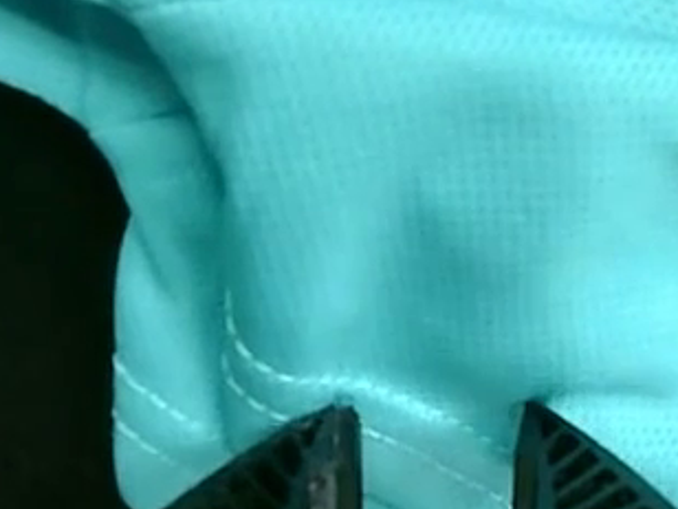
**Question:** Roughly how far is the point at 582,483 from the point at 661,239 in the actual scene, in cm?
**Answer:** 4 centimetres

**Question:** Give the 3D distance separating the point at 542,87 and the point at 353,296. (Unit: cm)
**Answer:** 4 centimetres

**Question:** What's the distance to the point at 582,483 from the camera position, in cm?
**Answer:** 11 centimetres

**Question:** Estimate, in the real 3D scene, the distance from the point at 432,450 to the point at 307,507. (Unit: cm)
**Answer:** 3 centimetres

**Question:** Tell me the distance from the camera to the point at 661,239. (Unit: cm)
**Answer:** 13 centimetres

